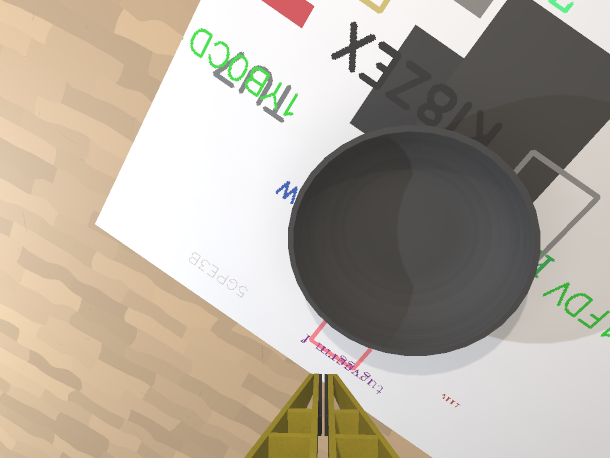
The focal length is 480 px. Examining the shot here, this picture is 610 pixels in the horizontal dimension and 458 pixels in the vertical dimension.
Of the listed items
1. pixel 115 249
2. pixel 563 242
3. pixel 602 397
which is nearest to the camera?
pixel 563 242

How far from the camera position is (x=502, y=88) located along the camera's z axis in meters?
0.238

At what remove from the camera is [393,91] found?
0.249m

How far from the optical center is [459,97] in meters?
0.243

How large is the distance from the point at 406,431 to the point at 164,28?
0.290 meters

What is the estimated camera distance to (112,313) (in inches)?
13.35

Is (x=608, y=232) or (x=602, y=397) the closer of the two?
(x=608, y=232)

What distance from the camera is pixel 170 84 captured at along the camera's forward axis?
0.274m

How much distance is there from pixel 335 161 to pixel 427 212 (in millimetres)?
61

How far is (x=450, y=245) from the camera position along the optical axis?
265mm

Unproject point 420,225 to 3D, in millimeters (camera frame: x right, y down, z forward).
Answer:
(64, -2, 265)

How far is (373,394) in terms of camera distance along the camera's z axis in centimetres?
31.3

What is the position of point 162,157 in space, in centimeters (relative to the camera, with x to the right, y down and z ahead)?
(-8.7, -4.3, 29.0)

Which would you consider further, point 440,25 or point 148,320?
point 148,320

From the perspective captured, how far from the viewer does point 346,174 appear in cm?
25.6

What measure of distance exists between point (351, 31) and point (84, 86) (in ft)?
0.535

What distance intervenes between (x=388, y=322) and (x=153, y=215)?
0.161 m
